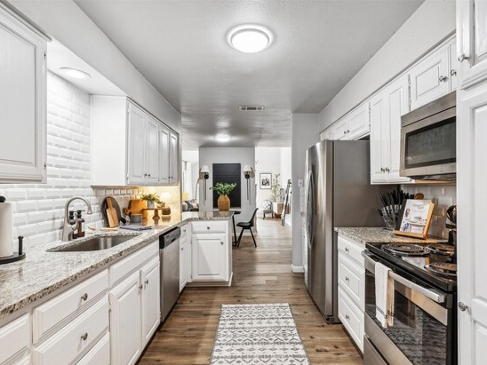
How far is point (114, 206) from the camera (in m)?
2.95
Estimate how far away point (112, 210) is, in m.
2.84
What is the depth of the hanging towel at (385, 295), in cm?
168.1
